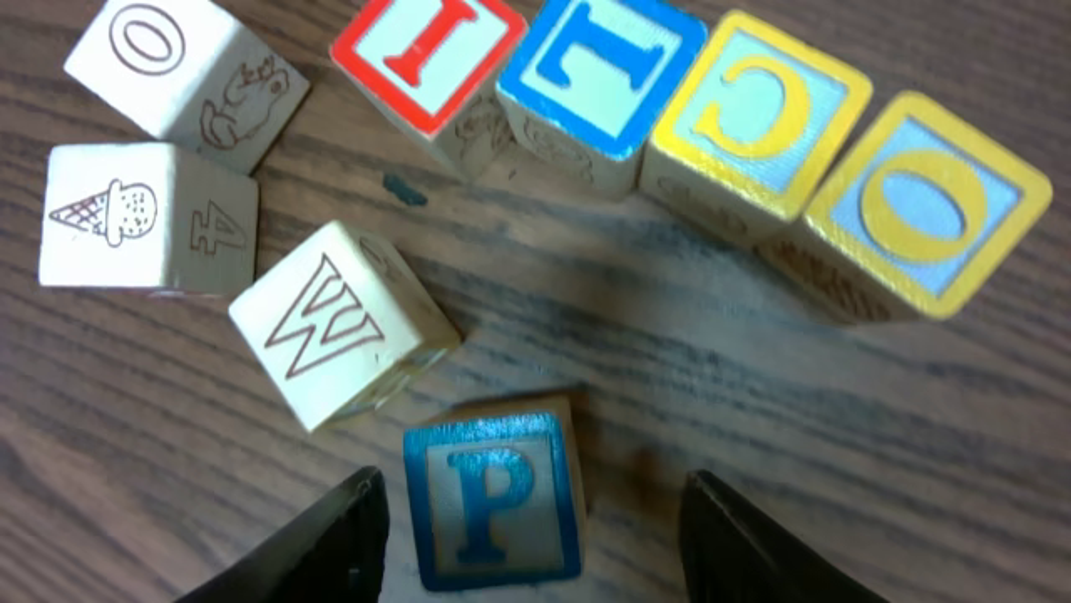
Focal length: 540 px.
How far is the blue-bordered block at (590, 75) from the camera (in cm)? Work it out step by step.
Actual span: about 2.9 cm
Opposite edges: (522, 43), (661, 110)
Apparent span = sqrt((661 - 522)^2 + (110 - 43)^2) = 154 px
Depth = focal length * actual span / apparent span = 540 * 2.9 / 154 = 10.2 cm
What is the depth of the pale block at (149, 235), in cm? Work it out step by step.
Actual span: about 3.1 cm
Opposite edges: (145, 289), (156, 142)
Apparent span = sqrt((156 - 145)^2 + (289 - 142)^2) = 147 px
Depth = focal length * actual span / apparent span = 540 * 3.1 / 147 = 11.4 cm
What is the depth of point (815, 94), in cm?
9.5
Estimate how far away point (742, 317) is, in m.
0.12
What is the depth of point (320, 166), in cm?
13.9
